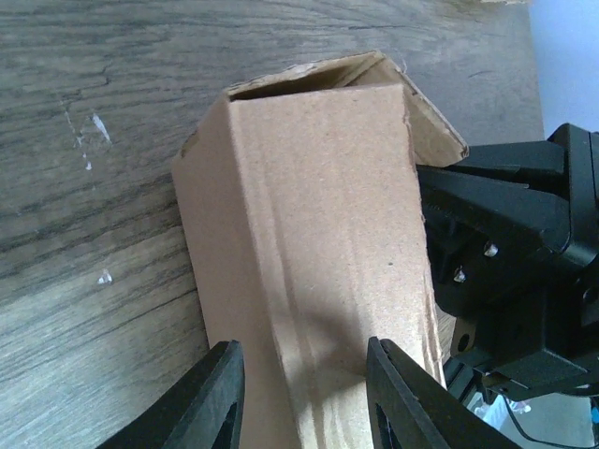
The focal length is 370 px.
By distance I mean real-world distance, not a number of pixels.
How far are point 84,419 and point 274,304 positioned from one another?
11.2 centimetres

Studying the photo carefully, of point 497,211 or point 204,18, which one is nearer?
point 497,211

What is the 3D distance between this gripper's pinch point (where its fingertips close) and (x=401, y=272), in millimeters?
40

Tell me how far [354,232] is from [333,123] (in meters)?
0.03

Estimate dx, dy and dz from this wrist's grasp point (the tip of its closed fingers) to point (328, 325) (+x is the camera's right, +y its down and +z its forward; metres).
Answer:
(0.007, -0.008, 0.007)

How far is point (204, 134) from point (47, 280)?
88 millimetres

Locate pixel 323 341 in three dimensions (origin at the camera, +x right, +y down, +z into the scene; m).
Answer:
(0.006, 0.032, 0.101)

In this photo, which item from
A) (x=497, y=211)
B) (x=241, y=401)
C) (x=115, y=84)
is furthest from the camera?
(x=115, y=84)

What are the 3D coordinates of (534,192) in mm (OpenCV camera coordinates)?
(78, -12, 122)

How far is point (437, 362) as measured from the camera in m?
0.11

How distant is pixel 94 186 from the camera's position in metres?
0.15

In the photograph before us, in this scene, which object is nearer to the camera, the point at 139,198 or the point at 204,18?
the point at 139,198

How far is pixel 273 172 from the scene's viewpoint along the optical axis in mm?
99

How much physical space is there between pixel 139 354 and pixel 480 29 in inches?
18.33

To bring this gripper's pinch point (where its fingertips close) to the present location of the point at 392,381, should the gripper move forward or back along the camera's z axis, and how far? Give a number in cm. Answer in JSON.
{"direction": "back", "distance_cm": 2.4}

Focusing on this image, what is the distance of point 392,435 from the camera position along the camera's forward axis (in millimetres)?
79

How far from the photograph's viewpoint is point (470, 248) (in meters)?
0.14

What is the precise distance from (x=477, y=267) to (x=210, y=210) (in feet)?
0.33

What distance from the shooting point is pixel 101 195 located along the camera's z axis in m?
0.15

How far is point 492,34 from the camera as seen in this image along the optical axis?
17.16 inches

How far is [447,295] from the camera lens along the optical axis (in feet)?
0.50

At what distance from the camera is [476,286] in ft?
0.46

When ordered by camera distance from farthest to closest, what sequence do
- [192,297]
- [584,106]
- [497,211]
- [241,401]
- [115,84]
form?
1. [584,106]
2. [192,297]
3. [115,84]
4. [497,211]
5. [241,401]

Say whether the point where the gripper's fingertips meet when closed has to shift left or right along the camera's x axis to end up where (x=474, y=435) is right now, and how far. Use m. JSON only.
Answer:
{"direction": "right", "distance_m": 0.024}

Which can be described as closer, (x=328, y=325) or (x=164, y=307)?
(x=328, y=325)

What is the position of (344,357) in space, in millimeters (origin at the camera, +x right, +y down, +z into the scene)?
(12, 37, 103)

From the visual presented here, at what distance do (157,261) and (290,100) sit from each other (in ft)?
0.35
